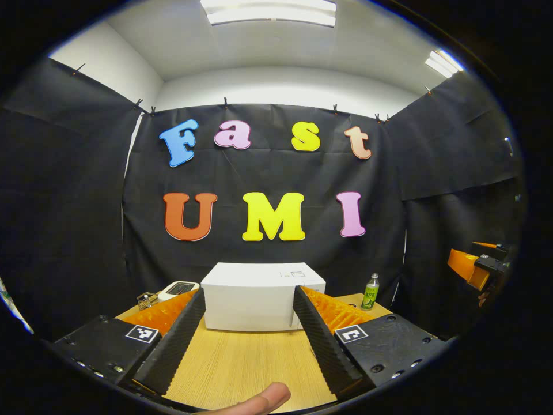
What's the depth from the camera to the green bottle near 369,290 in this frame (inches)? about 25.0 in
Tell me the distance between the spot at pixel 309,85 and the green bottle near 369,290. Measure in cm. about 188.8 cm
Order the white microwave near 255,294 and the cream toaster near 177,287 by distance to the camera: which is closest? the white microwave
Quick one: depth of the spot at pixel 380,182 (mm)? about 1053 mm
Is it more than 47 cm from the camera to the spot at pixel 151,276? yep
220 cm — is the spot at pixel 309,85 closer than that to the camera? yep
